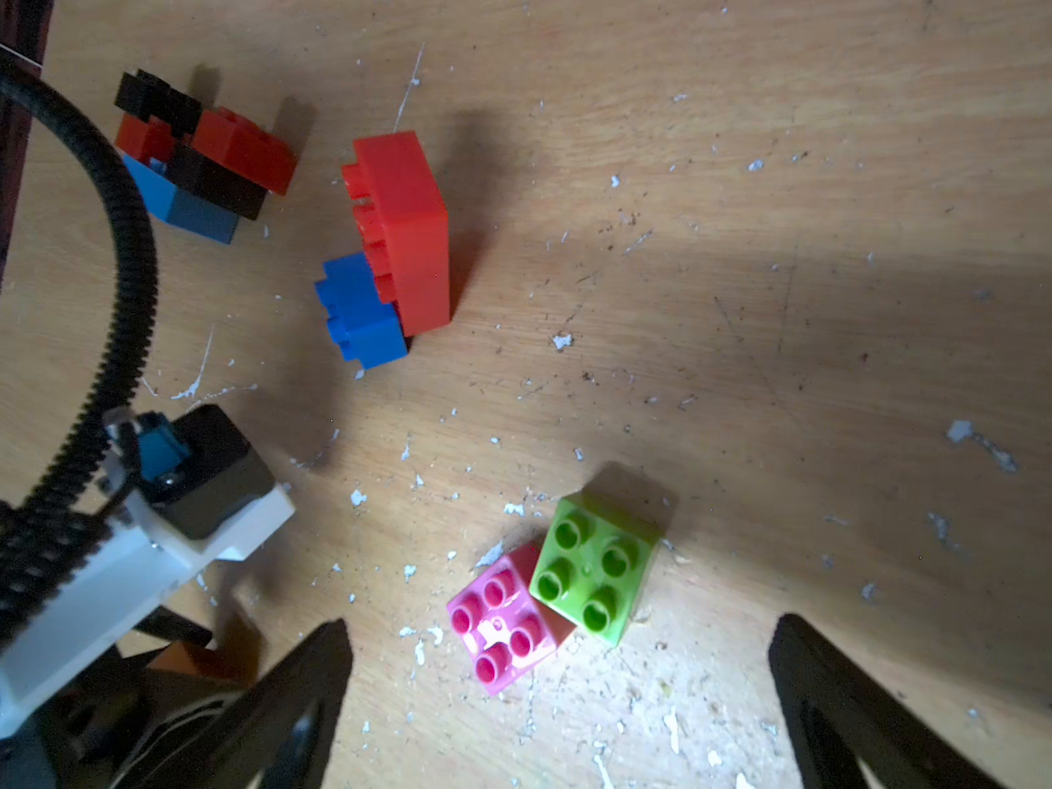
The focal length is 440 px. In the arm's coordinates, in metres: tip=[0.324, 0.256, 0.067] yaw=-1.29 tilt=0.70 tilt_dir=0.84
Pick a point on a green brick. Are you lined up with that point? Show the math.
Green brick: at (600, 546)
Going straight down, the gripper lands at: (601, 592)
Offset right in the image ≈ -0.001 m
Offset up in the image ≈ 0.012 m
Image right, in the arm's axes = (cos(yaw), sin(yaw)) = (cos(-1.29), sin(-1.29)) = (0.277, -0.961)
Image up, in the arm's axes = (-sin(yaw), cos(yaw)) = (0.961, 0.277)
Move = offset right * image right + offset up * image up = -0.001 * (0.277, -0.961) + 0.012 * (0.961, 0.277) = (0.011, 0.004) m
Target = tip + move = (0.324, 0.256) + (0.011, 0.004) = (0.335, 0.260) m
Length of the move = sqrt(0.011^2 + 0.004^2) = 0.012 m
Lined up (within 0.02 m)? 0.012 < 0.02, so yes
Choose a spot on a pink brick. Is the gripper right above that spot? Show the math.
Pink brick: at (508, 628)
Going straight down, the gripper lands at: (601, 592)
Offset right in the image ≈ -0.033 m
Offset up in the image ≈ -0.016 m
Image right, in the arm's axes = (cos(yaw), sin(yaw)) = (cos(-1.29), sin(-1.29)) = (0.277, -0.961)
Image up, in the arm's axes = (-sin(yaw), cos(yaw)) = (0.961, 0.277)
Move = offset right * image right + offset up * image up = -0.033 * (0.277, -0.961) + (-0.016) * (0.961, 0.277) = (-0.025, 0.027) m
Target = tip + move = (0.324, 0.256) + (-0.025, 0.027) = (0.299, 0.283) m
Length of the move = sqrt((-0.025)^2 + 0.027^2) = 0.037 m
Lined up (within 0.02 m)? 0.037 >= 0.02, so no
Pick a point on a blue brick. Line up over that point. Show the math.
Blue brick: at (363, 324)
Going straight down, the gripper lands at: (601, 592)
Offset right in the image ≈ -0.088 m
Offset up in the image ≈ 0.081 m
Image right, in the arm's axes = (cos(yaw), sin(yaw)) = (cos(-1.29), sin(-1.29)) = (0.277, -0.961)
Image up, in the arm's axes = (-sin(yaw), cos(yaw)) = (0.961, 0.277)
Move = offset right * image right + offset up * image up = -0.088 * (0.277, -0.961) + 0.081 * (0.961, 0.277) = (0.053, 0.107) m
Target = tip + move = (0.324, 0.256) + (0.053, 0.107) = (0.377, 0.363) m
Length of the move = sqrt(0.053^2 + 0.107^2) = 0.119 m
Lined up to begin with (within 0.02 m)? 0.119 >= 0.02, so no
